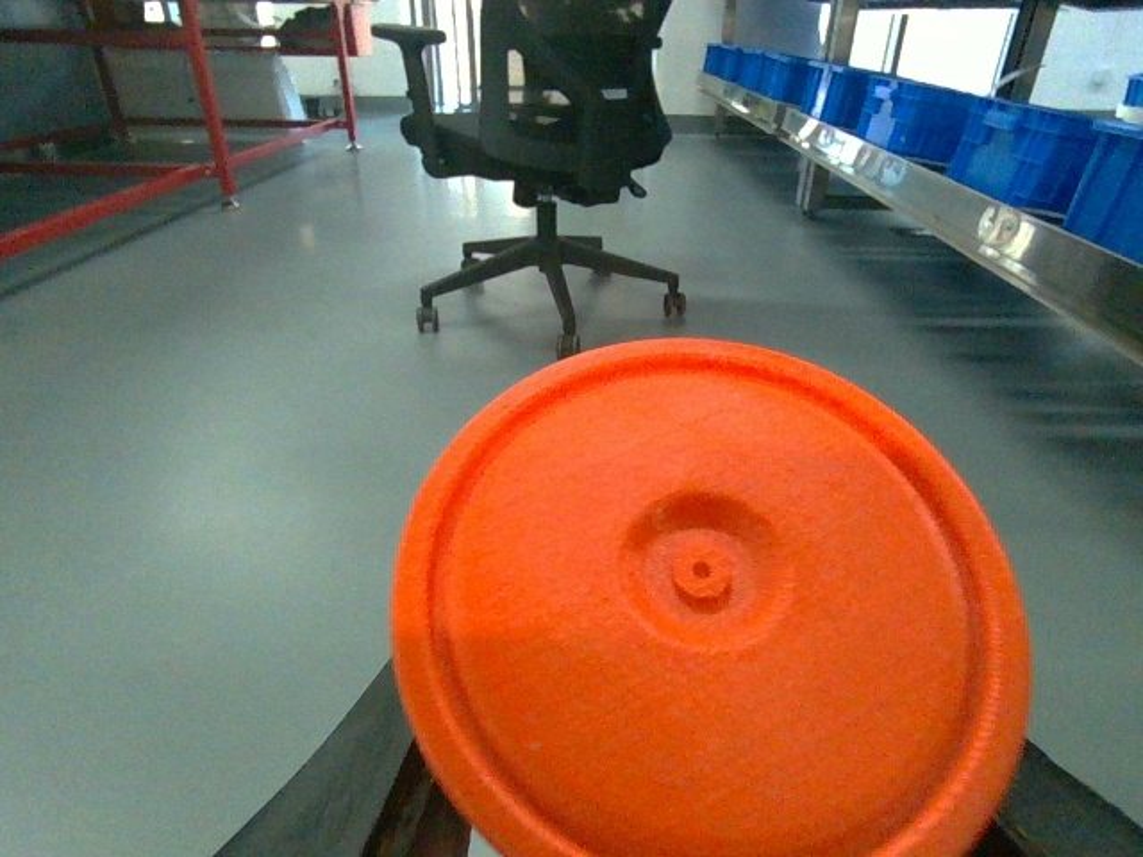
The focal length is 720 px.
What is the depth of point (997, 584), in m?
0.064
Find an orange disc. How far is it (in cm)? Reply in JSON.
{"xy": [708, 616], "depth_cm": 6.3}
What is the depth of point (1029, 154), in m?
1.234
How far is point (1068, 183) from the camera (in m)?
1.215
